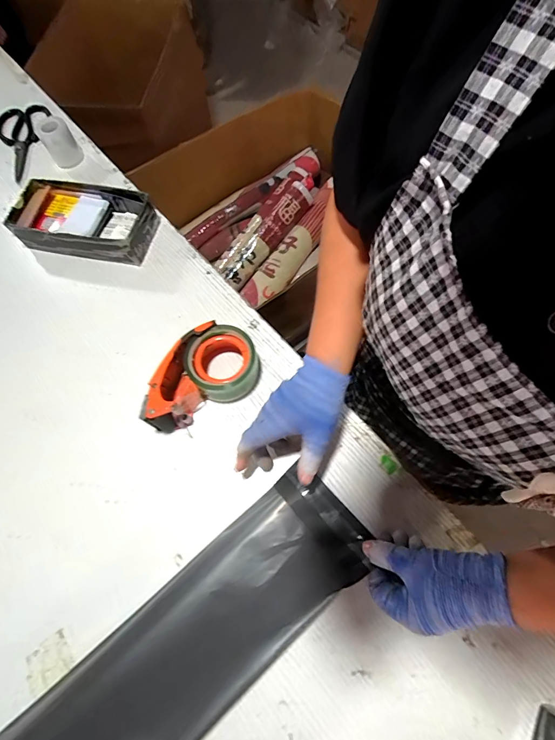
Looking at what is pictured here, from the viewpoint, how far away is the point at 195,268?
0.568 metres

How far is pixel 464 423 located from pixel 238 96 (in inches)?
93.04

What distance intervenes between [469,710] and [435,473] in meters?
0.242

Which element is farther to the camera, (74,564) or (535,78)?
(74,564)

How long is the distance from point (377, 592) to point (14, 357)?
568 millimetres

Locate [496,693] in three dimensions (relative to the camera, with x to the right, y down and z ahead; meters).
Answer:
(0.220, 0.323, 0.351)

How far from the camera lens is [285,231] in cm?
108.8

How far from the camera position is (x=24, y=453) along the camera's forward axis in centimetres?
47.3

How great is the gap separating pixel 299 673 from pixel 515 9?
52.1cm

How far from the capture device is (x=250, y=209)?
3.937 ft

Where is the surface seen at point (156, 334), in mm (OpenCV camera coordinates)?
(-180, -54, 523)

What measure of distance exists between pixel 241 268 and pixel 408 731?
3.312 ft

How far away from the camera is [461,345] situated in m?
0.221

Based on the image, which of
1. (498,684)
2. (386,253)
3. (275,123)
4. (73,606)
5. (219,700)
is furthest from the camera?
(275,123)

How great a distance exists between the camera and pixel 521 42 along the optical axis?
0.499 ft

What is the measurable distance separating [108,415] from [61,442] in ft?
0.225

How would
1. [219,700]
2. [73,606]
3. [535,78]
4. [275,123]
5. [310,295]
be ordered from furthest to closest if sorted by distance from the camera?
[275,123] > [310,295] > [73,606] > [219,700] > [535,78]

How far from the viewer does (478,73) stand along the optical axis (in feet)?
0.542

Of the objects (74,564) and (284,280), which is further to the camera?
(284,280)

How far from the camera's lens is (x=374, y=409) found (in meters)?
0.508

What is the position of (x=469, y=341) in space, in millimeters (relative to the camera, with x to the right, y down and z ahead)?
(118, -17, 215)

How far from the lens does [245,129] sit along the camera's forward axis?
109.1cm
